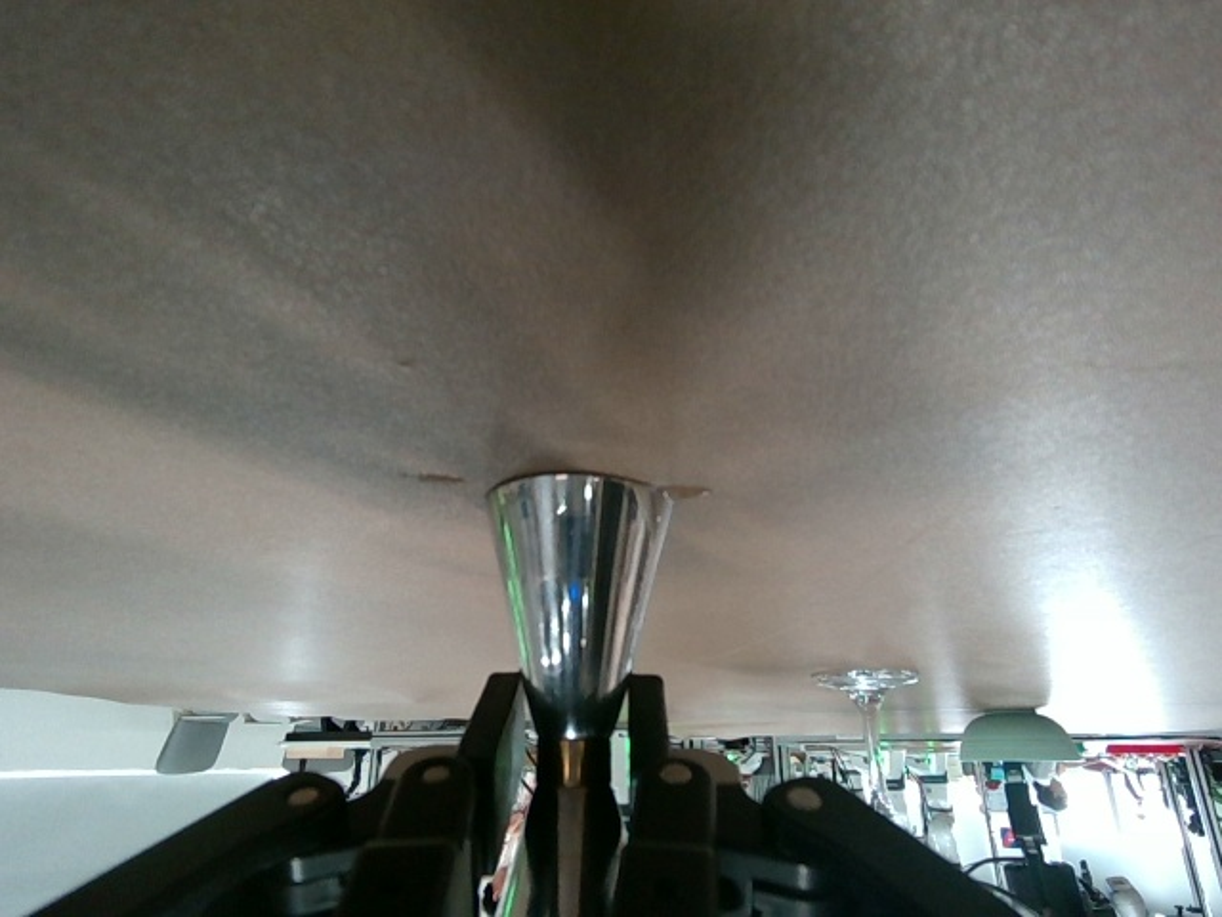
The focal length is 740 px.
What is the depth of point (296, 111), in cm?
6.6
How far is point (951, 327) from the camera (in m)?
0.099
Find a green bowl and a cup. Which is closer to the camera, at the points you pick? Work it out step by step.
Green bowl: at (1018, 736), depth ~ 86.2 cm
Cup: at (571, 585), depth ~ 14.3 cm
Comparison: 14.3 < 86.2
Closer: cup
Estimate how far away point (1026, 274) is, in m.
0.088
